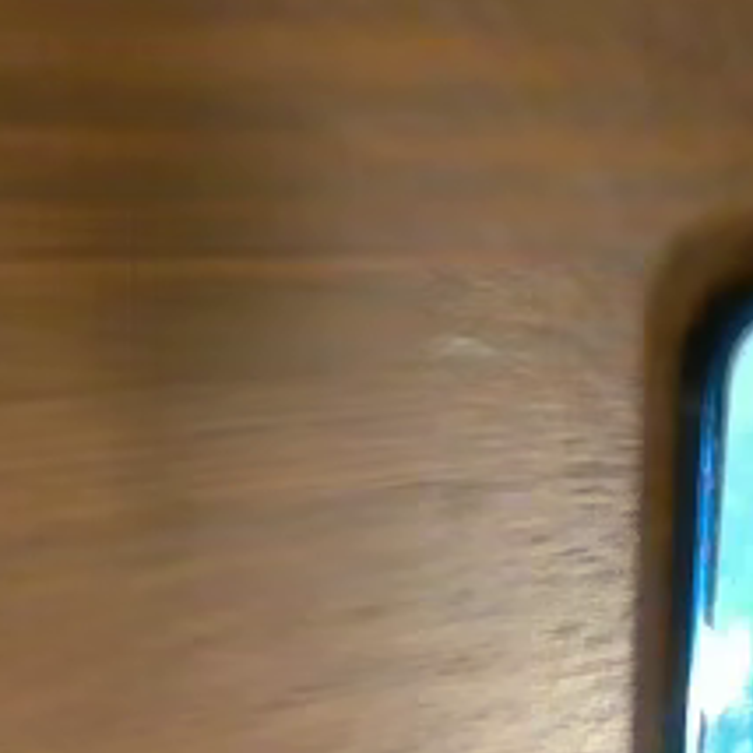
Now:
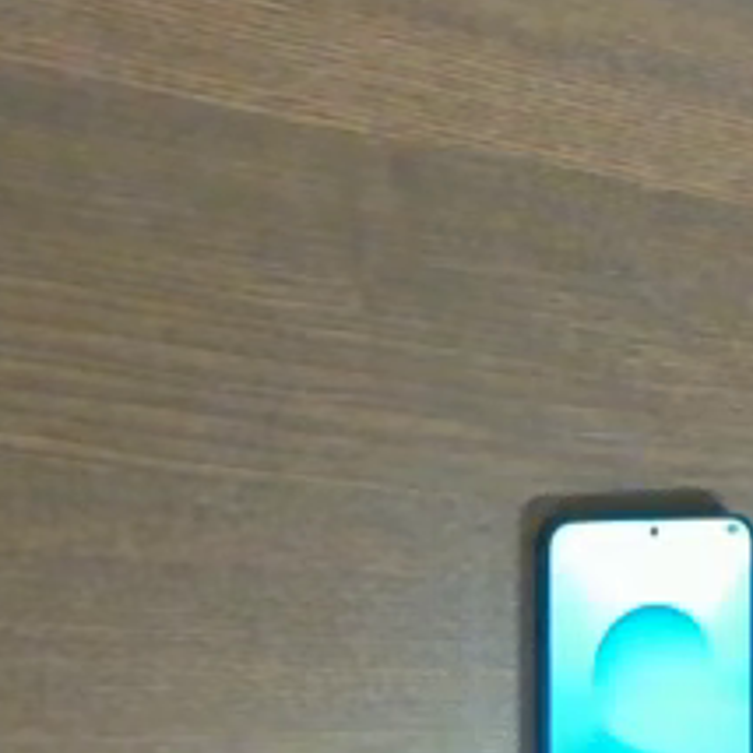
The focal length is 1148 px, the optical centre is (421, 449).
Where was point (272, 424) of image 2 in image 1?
out of view
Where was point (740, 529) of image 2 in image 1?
out of view
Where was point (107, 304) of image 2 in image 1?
out of view
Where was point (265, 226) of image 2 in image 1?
out of view
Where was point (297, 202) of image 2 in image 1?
out of view
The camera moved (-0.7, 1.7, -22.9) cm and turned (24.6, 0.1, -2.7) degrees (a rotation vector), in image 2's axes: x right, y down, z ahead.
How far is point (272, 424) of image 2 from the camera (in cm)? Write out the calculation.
Same point in image 1: out of view, so can't triangulate
Depth ≈ 33.0 cm
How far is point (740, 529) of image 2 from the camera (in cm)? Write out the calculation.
Same point in image 1: out of view, so can't triangulate
Depth ≈ 36.9 cm
